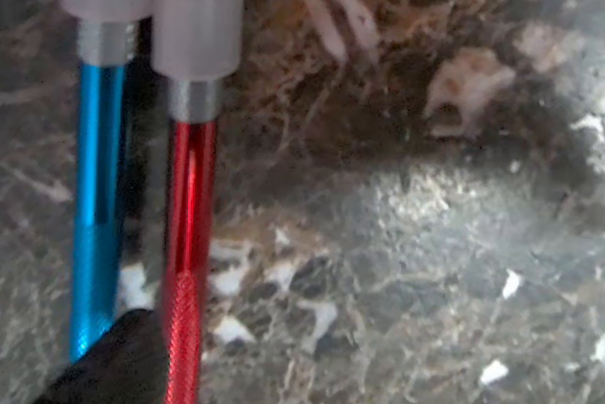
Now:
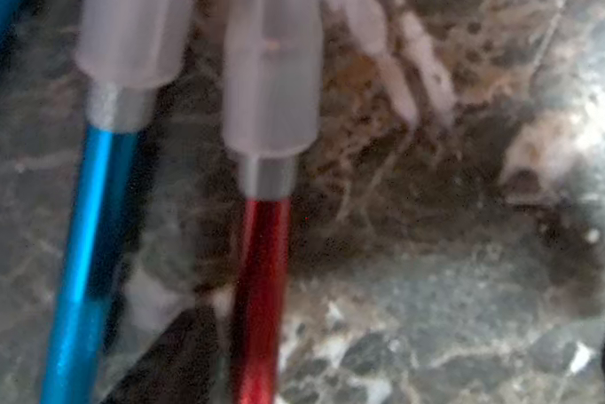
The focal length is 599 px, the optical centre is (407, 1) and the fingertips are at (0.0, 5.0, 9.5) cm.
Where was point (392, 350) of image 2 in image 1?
[335, 275]
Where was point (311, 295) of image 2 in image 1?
[259, 221]
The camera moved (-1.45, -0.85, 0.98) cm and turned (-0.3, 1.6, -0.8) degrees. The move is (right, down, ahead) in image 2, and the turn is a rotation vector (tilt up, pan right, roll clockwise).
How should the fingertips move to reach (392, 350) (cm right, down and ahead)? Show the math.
In image 1: (335, 275)
Lens distortion: small
Corrected for the turn = (335, 275) rotated by (0.3, -1.6, 0.8) degrees = (314, 271)
Disparity in y = 271 - 350 = -79 px
Pixels from centre = 271 - 1 = 270 px
Depth = (focal length · move down - pixels from centre · move ahead) / disparity = (599 · (-0.85) - 270 · 0.98) / (-79) = (-509.15 - 264.6) / (-79) = -773.75 / (-79) = 9.8 cm
Right of the camera ≈ -0.2 cm
Down from the camera ≈ 5.4 cm
Offset = (right, down, depth) - fingertips = (-0.2, 5.4, 9.8) - (0.0, 5.0, 9.5) = (-0.2, 0.4, 0.3) cm
Is that point where the fingertips would close? yes
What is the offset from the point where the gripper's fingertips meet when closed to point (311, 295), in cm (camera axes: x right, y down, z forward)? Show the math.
In image 1: (259, 221)
Lens distortion: small
Corrected for the turn = (259, 221) rotated by (0.3, -1.6, 0.8) degrees = (238, 217)
Disparity in y = 217 - 295 = -78 px
Pixels from centre = 217 - 1 = 216 px
Depth = (focal length · move down - pixels from centre · move ahead) / disparity = (599 · (-0.85) - 216 · 0.98) / (-78) = (-509.15 - 211.68) / (-78) = -720.83 / (-78) = 9.2 cm
Right of the camera ≈ -1.5 cm
Down from the camera ≈ 4.2 cm
Offset = (right, down, depth) - fingertips = (-1.5, 4.2, 9.2) - (0.0, 5.0, 9.5) = (-1.5, -0.8, -0.3) cm
Is that point where the fingertips would close? yes
